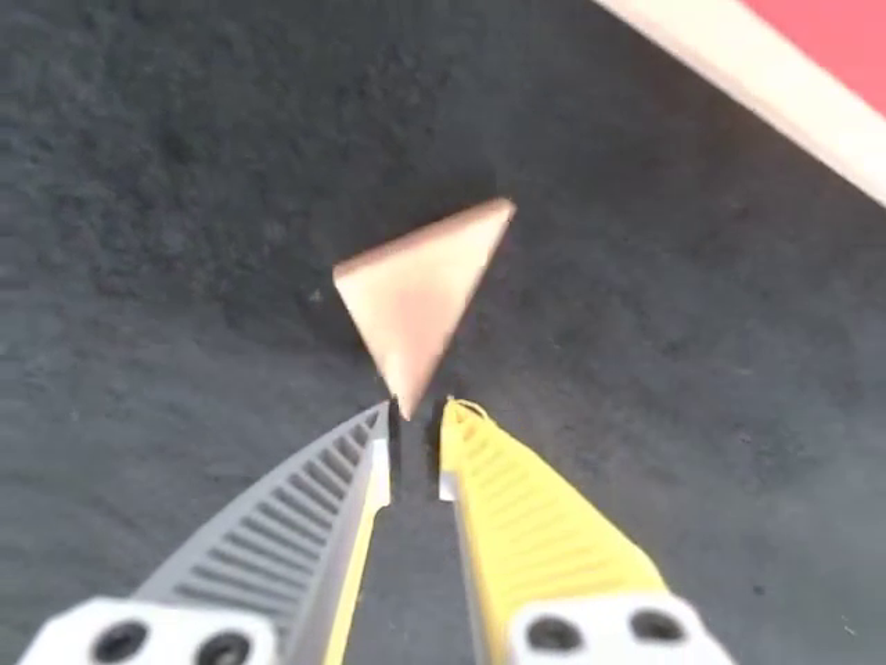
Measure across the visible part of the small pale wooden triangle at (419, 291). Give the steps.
Physical size ≈ 2.5 cm
Edge pixels: (352, 257), (462, 313)
Size in the image = √((462 - 352)² + (313 - 257)²) = 123 px
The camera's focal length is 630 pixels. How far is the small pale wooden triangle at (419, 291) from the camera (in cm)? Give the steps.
Distance = focal length × physical size / size in the image = 630 × 2.5 / 123 = 12.8 cm
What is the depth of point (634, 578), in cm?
8.5
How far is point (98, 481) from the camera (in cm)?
12.9
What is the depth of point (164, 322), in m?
0.116
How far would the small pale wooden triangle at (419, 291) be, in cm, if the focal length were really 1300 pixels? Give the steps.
Distance = focal length × physical size / size in the image = 1300 × 2.5 / 123 = 26.4 cm
